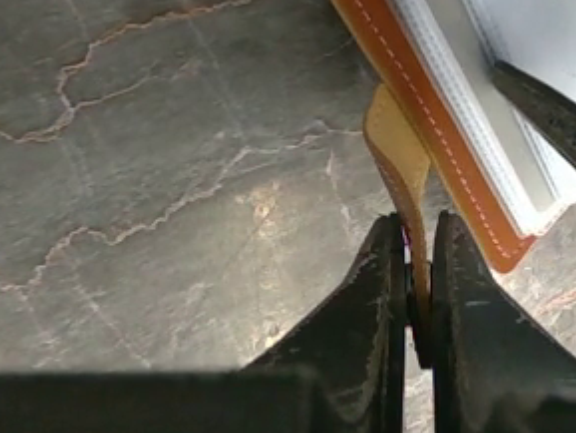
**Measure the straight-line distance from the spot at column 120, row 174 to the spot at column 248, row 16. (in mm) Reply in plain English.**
The Euclidean distance from the spot at column 120, row 174 to the spot at column 248, row 16 measures 37 mm.

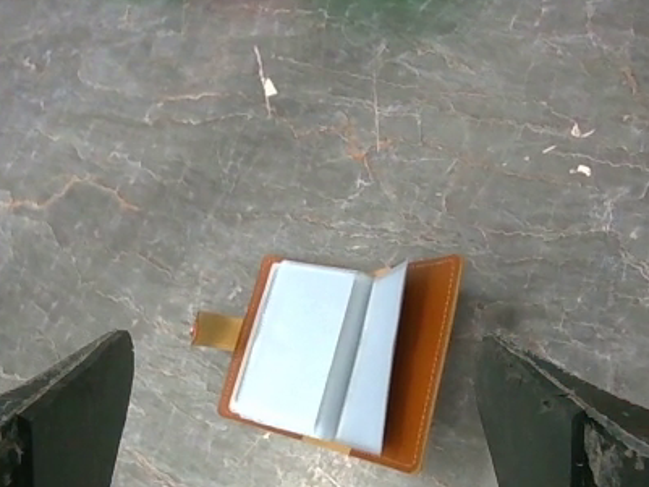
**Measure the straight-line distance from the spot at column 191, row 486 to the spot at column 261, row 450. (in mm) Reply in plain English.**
The Euclidean distance from the spot at column 191, row 486 to the spot at column 261, row 450 measures 49 mm.

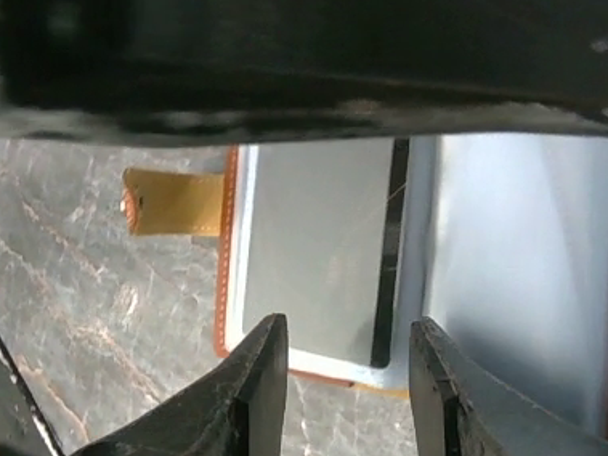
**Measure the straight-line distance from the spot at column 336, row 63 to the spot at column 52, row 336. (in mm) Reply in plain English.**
The Euclidean distance from the spot at column 336, row 63 to the spot at column 52, row 336 measures 263 mm.

